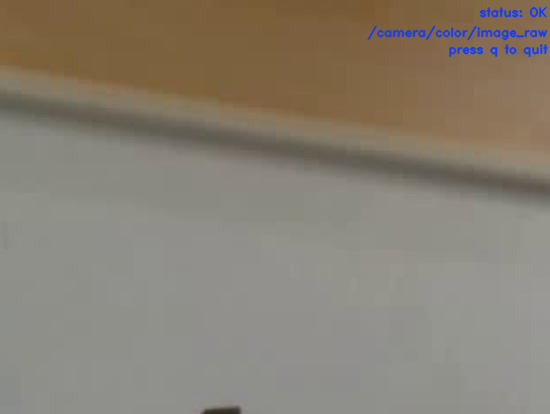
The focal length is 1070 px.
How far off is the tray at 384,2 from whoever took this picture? 33.2 cm
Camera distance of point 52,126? 33.0 cm
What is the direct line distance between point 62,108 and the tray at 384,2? 10.4 cm
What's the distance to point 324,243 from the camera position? 32.7 cm
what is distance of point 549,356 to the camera 32.3 cm
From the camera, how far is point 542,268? 32.6 cm
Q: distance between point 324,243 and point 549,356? 7.6 cm
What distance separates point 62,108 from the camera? 32.8 cm
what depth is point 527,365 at 32.2 cm
